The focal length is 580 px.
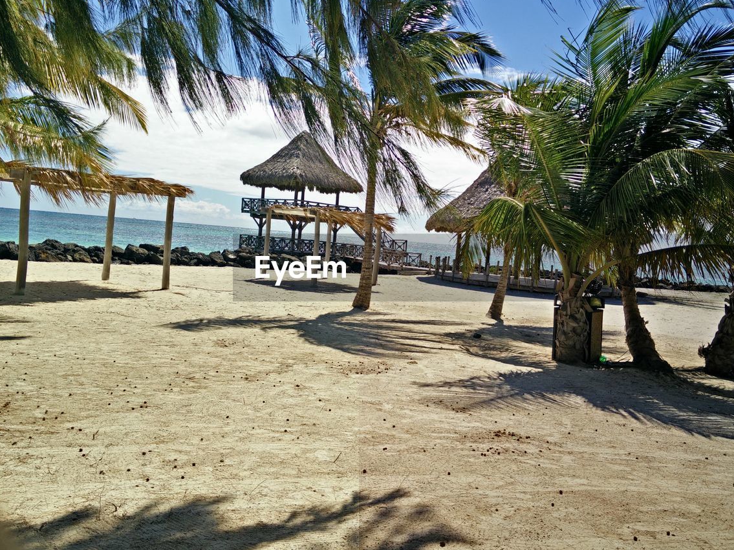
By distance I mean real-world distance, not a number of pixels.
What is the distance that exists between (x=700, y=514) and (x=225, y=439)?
2.99 metres

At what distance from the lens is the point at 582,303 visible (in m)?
7.85

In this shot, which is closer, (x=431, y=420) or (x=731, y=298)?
(x=431, y=420)

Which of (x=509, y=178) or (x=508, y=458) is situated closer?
(x=508, y=458)

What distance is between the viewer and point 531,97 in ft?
30.3

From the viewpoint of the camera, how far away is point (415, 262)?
2898cm

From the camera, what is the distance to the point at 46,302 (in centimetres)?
970

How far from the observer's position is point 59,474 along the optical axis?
321cm

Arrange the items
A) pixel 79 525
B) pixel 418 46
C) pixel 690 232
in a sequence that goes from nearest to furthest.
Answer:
pixel 79 525, pixel 690 232, pixel 418 46

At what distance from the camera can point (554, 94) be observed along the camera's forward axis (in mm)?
8992

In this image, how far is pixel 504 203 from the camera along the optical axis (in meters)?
7.69

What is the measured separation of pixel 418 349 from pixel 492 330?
3.22 m

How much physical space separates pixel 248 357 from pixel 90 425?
2809 mm

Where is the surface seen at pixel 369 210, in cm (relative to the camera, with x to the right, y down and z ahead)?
(5, -130, 1163)

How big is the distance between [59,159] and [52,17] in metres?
7.13

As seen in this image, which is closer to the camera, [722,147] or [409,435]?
[409,435]

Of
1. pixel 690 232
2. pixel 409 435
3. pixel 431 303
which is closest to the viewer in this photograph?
pixel 409 435

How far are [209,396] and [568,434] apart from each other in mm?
3040

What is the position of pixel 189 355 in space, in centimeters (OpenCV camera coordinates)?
(-204, 93, 660)

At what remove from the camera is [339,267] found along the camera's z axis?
24.1 m

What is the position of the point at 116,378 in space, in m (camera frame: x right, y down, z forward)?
(-2.32, 0.96, 5.34)

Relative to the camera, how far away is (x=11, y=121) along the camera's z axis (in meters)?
8.95

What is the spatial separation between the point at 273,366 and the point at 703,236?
538 centimetres
